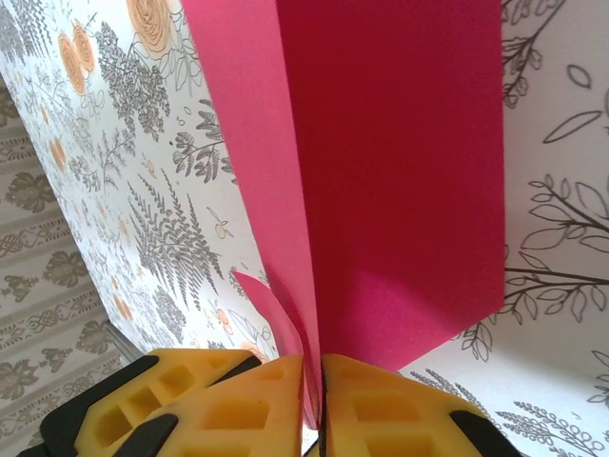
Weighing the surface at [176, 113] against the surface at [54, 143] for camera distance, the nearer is the surface at [176, 113].
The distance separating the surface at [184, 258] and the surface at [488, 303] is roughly 0.193 meters.
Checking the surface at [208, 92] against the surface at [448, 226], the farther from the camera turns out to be the surface at [208, 92].
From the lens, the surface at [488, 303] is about 0.089 meters away.
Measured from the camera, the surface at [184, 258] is 0.239 meters away.
